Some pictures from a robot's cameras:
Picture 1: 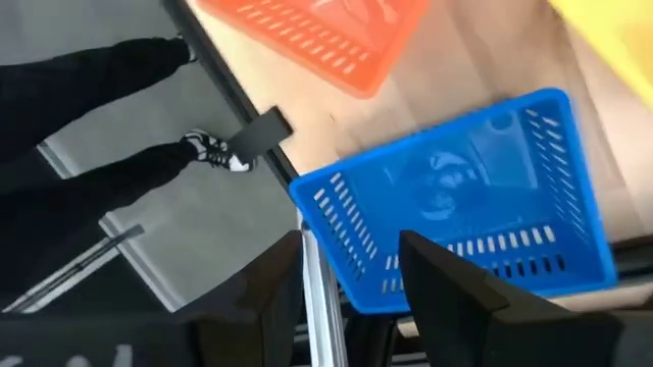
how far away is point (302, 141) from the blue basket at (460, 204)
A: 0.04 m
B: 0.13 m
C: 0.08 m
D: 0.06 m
B: 0.13 m
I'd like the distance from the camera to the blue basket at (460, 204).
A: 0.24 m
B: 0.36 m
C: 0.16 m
A: 0.24 m
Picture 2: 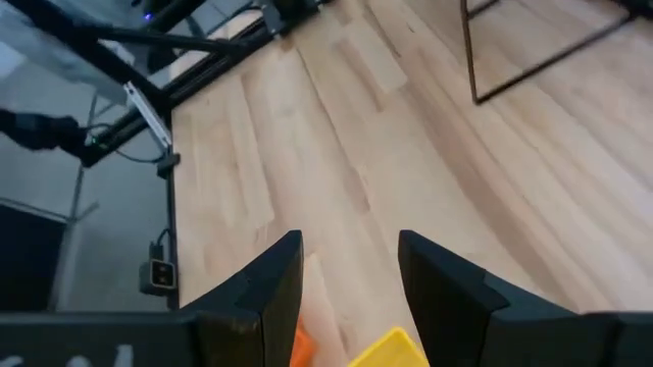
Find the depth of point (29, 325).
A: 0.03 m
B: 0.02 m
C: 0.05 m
A: 0.03 m
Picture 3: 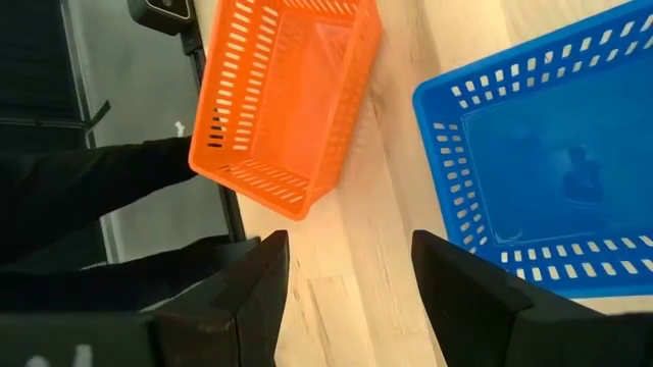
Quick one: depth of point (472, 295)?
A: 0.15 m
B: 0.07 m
B: 0.07 m
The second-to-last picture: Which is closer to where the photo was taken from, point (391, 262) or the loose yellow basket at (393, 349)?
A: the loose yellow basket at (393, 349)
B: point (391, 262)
A: the loose yellow basket at (393, 349)
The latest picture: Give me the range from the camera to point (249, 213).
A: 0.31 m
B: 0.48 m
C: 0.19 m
A: 0.31 m
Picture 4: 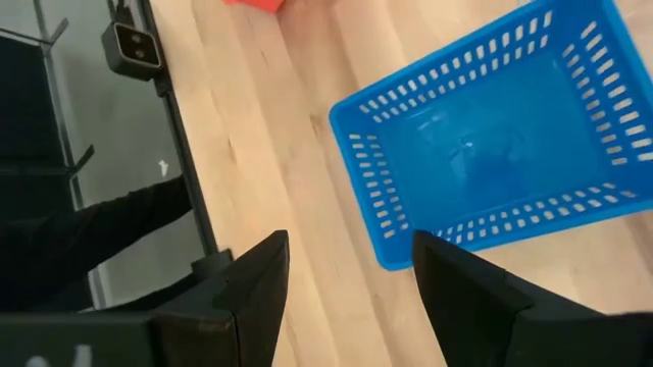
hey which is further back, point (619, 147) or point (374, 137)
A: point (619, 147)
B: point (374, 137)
B: point (374, 137)
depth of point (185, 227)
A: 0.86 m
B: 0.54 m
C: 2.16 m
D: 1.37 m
D: 1.37 m
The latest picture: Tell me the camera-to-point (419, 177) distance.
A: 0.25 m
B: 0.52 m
A: 0.25 m
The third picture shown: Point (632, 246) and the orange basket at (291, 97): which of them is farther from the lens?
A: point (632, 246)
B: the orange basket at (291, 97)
B: the orange basket at (291, 97)
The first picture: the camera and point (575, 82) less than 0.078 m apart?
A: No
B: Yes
A: No
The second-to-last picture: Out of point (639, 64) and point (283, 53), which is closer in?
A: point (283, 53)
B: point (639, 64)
B: point (639, 64)
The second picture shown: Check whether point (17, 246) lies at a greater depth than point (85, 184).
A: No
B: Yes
A: No
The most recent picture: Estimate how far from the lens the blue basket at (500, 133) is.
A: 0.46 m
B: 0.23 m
B: 0.23 m
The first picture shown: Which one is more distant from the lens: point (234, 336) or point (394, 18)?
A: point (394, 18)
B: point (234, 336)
A: point (394, 18)
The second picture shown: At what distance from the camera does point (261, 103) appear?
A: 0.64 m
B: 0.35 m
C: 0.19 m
A: 0.64 m
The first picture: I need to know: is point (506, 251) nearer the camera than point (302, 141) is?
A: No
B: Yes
B: Yes
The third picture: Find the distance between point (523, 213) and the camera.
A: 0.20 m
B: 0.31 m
A: 0.20 m
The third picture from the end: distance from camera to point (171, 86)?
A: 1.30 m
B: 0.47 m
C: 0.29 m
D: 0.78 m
D: 0.78 m
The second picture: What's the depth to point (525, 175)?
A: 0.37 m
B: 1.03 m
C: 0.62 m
A: 0.37 m
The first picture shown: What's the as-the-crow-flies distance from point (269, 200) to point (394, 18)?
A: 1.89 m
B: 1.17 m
B: 1.17 m
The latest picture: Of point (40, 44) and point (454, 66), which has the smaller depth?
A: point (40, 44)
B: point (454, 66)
B: point (454, 66)
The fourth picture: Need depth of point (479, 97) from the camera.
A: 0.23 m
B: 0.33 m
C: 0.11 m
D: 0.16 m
A: 0.23 m
